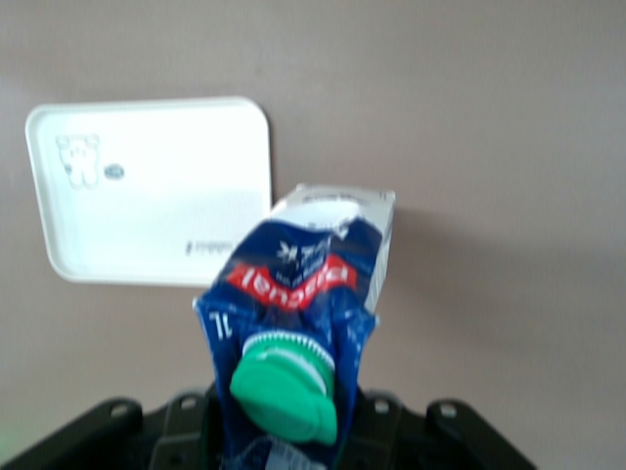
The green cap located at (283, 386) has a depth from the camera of 10.7 cm.
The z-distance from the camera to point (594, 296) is 41.8 cm.
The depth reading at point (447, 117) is 40.0 cm.
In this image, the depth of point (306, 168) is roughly 43.5 cm.
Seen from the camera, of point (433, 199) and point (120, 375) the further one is point (120, 375).
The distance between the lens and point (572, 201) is 39.9 cm.
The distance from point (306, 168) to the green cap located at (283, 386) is 34.9 cm.
